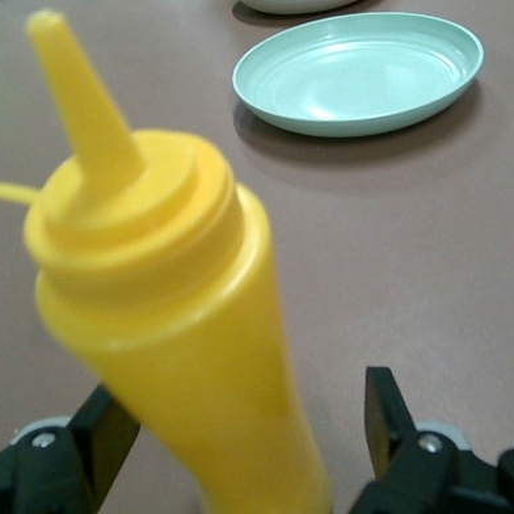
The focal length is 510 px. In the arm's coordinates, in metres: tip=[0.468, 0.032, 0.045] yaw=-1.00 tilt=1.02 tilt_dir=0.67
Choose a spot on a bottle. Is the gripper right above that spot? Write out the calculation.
Bottle: at (168, 306)
Where the gripper would land: (283, 461)
Error right in the picture: about 0.004 m
Error up in the picture: about -0.036 m (measured parallel to the ground, though from here the point appears above the landing spot)
Picture right, in the arm's axes = (cos(yaw), sin(yaw)) = (cos(-1.00), sin(-1.00)) = (0.540, -0.841)
Picture up, in the arm's axes = (-sin(yaw), cos(yaw)) = (0.841, 0.540)
Move = error right * picture right + error up * picture up = 0.004 * (0.540, -0.841) + (-0.036) * (0.841, 0.540) = (-0.028, -0.023) m
Goal = tip + move = (0.468, 0.032) + (-0.028, -0.023) = (0.440, 0.009) m
Length of the move = sqrt((-0.028)^2 + (-0.023)^2) = 0.036 m
Lined up (within 0.02 m)? 0.036 >= 0.02, so no
